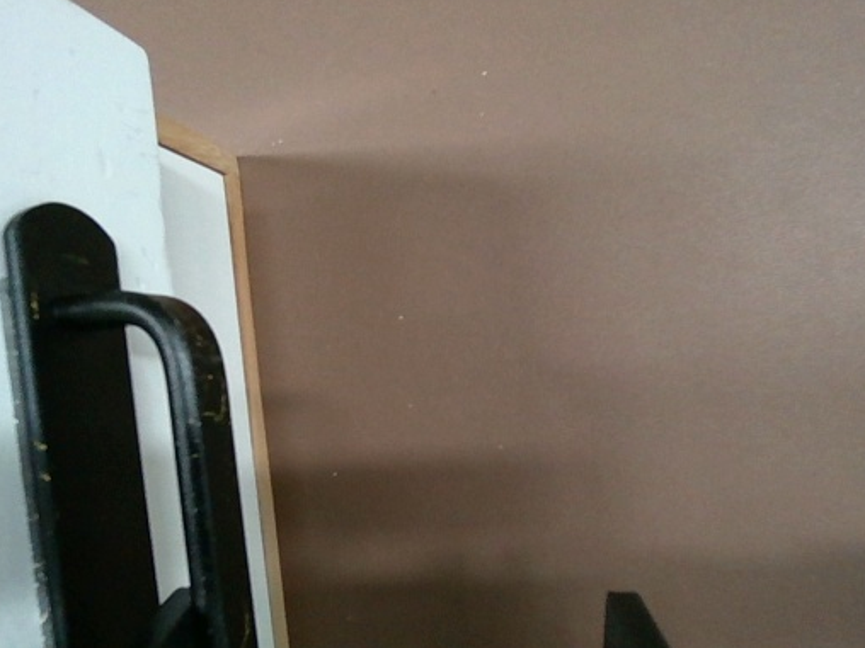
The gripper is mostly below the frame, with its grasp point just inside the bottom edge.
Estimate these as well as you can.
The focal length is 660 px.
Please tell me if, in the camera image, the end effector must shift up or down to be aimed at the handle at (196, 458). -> Up.
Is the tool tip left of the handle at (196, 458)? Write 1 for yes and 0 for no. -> 0
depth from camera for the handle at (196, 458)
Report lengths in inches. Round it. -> 5 inches.
